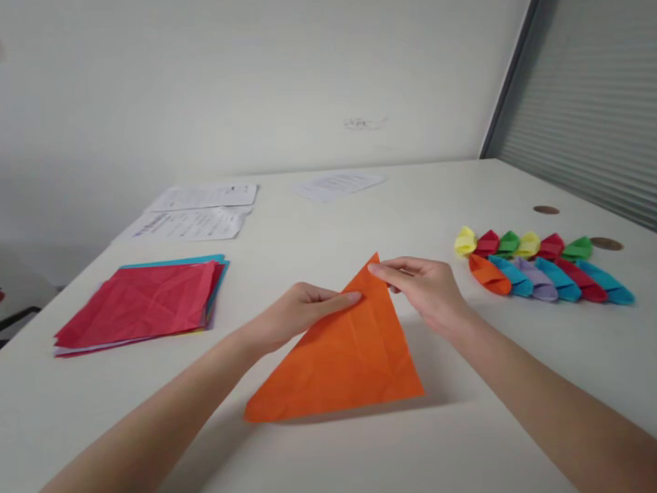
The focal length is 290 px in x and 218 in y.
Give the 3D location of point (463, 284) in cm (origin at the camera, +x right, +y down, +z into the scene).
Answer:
(23.3, 8.6, 48.7)

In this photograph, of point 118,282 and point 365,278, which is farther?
point 118,282

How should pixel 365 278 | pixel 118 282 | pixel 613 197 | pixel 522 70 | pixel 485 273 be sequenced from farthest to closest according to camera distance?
pixel 522 70 > pixel 613 197 > pixel 118 282 > pixel 485 273 > pixel 365 278

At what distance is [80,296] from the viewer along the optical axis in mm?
517

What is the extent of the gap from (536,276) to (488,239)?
131 mm

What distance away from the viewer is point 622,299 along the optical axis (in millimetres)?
406

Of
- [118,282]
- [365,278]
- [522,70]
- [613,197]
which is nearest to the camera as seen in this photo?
[365,278]

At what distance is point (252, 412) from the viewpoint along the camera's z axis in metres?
0.284

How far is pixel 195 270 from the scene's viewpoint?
0.556m

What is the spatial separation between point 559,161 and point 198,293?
1.031m

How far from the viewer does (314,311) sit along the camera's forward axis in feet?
0.958

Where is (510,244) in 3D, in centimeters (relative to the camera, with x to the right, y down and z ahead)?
(35.1, -0.5, 54.2)

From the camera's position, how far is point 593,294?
0.418 metres

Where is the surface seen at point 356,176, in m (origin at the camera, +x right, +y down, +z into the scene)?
(0.096, -0.308, 0.974)

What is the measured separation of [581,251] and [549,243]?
0.052m

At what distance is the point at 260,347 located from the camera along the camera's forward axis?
0.908 ft

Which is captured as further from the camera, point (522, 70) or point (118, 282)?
point (522, 70)

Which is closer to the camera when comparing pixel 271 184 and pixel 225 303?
pixel 225 303

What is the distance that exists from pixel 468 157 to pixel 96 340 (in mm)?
1379

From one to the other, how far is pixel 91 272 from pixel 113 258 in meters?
0.056

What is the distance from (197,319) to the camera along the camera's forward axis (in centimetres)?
44.3

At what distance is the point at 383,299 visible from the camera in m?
0.311

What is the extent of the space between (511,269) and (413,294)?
300mm
